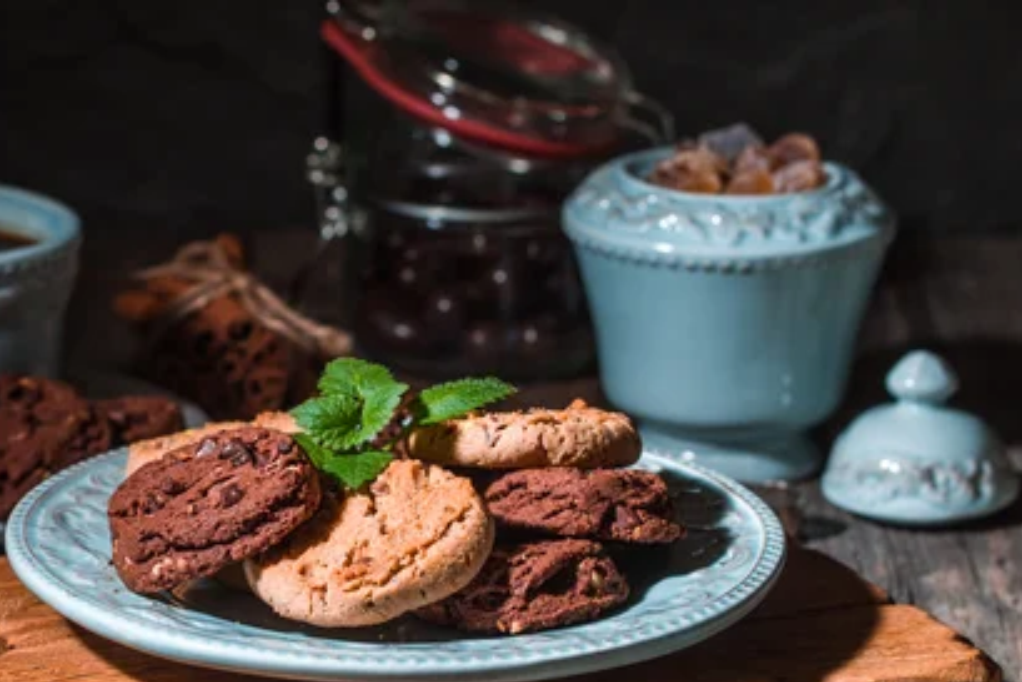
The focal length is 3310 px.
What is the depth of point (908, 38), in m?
1.37
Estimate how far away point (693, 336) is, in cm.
104.0
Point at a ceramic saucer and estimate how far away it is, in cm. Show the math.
Pixel: (403, 645)
Opposite edges: (21, 578), (763, 593)
Apparent size = √((763 − 21)² + (593 − 578)²) = 742 px
Physical size ≈ 18.9 cm
Depth = focal length × physical size ÷ apparent size = 3310 × 18.9 ÷ 742 = 84.3 cm
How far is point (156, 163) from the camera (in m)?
1.39
